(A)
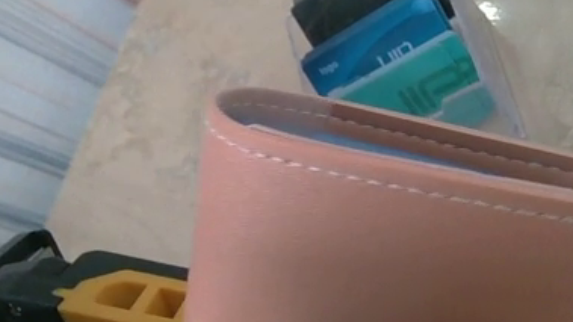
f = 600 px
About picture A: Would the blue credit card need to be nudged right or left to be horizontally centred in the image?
left
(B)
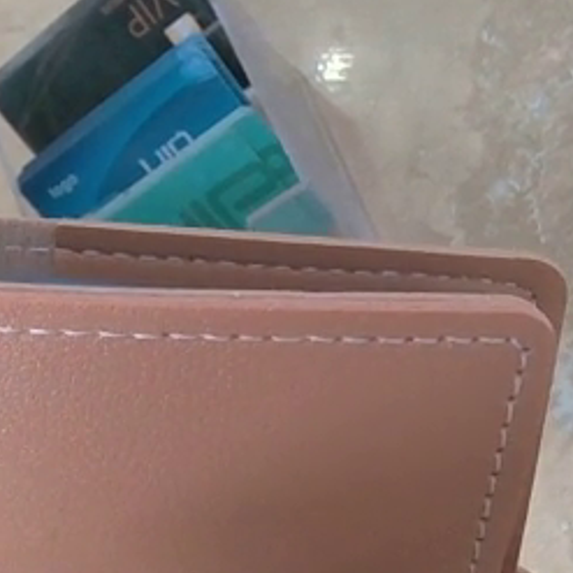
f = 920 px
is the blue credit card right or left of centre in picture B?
left
